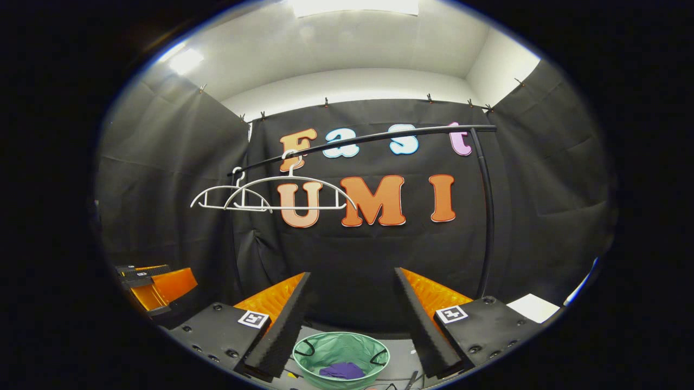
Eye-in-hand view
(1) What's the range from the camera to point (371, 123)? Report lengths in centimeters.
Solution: 105.8 cm
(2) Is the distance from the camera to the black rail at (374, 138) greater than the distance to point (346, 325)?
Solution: no
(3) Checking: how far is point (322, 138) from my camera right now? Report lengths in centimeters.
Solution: 110.4 cm
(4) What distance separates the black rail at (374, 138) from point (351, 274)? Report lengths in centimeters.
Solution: 94.0 cm
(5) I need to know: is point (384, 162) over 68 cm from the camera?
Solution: yes
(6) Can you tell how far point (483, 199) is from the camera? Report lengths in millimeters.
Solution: 884 mm
